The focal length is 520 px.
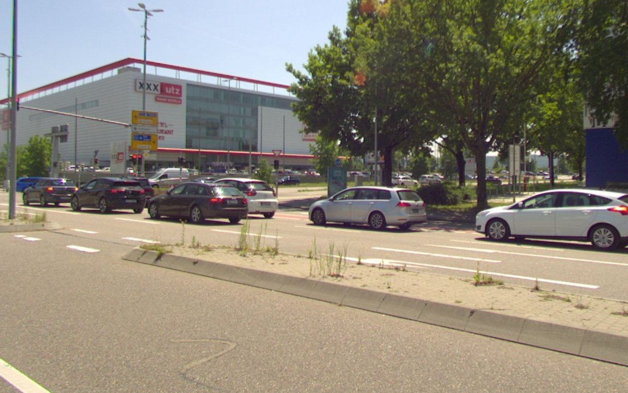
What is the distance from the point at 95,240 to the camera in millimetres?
12057

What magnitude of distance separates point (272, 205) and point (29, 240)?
10984mm

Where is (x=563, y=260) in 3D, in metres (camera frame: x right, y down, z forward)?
(4.92, 1.22, 10.19)

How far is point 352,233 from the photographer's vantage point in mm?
16252

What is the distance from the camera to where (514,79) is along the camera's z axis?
25522 millimetres

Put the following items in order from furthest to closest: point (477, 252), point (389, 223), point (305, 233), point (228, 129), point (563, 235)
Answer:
1. point (228, 129)
2. point (389, 223)
3. point (305, 233)
4. point (563, 235)
5. point (477, 252)

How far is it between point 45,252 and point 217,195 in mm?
7668

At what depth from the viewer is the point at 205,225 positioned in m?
17.9

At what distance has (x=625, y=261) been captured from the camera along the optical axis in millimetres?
10263

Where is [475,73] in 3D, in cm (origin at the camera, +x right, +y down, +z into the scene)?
(795, -589, 2511)

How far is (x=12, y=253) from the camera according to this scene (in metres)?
10.2

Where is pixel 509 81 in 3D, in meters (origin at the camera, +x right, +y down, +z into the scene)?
(9.12, -5.20, 23.75)

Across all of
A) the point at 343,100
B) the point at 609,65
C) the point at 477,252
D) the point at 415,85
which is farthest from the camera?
the point at 343,100

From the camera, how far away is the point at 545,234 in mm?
13189

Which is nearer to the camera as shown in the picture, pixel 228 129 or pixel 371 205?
pixel 371 205

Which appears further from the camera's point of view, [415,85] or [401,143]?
[401,143]

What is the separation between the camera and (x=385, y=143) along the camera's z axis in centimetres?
3431

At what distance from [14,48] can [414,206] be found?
13102mm

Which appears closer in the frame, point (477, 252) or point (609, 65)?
point (477, 252)

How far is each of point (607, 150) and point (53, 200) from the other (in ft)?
112

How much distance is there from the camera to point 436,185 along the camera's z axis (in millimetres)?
33283

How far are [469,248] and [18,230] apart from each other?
451 inches

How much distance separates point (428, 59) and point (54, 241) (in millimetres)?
16958
